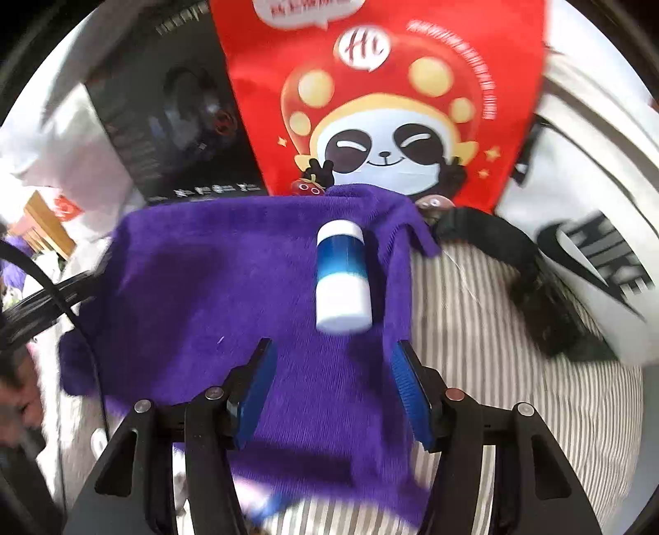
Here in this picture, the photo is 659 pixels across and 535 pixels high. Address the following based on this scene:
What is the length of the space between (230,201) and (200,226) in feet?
0.156

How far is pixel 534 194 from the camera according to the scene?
157 millimetres

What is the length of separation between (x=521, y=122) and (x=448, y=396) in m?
0.194

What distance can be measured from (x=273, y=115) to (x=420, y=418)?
0.210 meters

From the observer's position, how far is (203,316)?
19.1 centimetres

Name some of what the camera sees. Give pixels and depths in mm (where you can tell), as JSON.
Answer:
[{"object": "red panda gift bag", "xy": [383, 102], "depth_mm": 141}, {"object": "white Nike tote", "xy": [589, 247]}]

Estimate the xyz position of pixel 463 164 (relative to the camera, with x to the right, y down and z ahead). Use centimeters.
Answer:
(10.4, -9.3, 17.1)

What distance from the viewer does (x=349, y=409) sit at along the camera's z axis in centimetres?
14.8

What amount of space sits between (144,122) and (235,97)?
12.8 centimetres

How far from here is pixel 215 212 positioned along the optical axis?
21.9 centimetres

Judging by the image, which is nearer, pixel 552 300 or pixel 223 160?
pixel 552 300

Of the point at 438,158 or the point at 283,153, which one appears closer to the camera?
the point at 438,158

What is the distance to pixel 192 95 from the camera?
0.155 meters

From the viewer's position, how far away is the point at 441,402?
7.0 cm

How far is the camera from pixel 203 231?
0.761ft

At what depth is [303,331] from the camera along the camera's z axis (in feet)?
0.587

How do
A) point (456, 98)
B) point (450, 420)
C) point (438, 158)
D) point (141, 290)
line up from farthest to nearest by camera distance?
point (141, 290)
point (438, 158)
point (456, 98)
point (450, 420)

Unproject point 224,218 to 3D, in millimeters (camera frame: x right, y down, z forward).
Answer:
(-106, -58, 222)
